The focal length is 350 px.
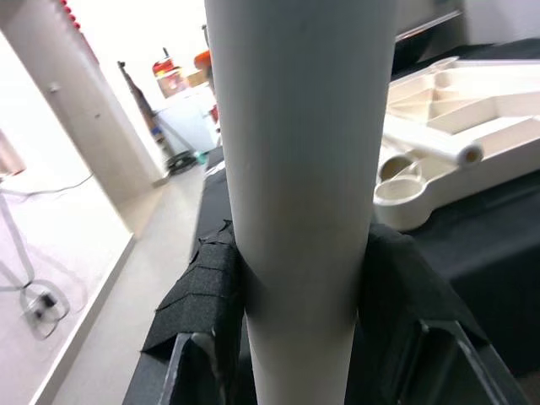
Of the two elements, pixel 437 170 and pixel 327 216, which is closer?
pixel 327 216

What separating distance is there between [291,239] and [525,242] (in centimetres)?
30.1

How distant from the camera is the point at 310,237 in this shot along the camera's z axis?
7.1cm

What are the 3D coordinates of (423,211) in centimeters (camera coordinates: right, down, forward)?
(15.1, 1.0, 35.1)

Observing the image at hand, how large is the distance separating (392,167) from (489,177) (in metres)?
0.10

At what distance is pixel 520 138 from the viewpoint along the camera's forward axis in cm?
41.1

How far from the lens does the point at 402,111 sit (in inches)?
25.71

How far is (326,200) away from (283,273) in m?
0.02

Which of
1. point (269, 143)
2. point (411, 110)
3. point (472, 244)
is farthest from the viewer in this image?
point (411, 110)

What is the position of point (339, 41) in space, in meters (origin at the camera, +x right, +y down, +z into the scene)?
(0.011, -0.026, 0.057)

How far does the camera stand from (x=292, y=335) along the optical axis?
0.281 feet

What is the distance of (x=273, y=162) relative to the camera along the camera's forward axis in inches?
2.56

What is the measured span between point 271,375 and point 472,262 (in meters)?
0.26

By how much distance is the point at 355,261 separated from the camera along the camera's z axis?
0.260ft

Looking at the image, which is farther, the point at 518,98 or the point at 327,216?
the point at 518,98

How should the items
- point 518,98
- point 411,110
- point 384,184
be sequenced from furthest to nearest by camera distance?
point 411,110 > point 518,98 > point 384,184

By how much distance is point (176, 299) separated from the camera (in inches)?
2.69

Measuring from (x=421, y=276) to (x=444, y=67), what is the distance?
871 millimetres

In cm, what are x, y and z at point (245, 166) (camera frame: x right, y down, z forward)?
(-0.6, -0.7, 6.8)

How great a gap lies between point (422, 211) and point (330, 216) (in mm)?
313

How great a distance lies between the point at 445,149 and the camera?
35.6 cm

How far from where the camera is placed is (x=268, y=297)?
8.1 cm
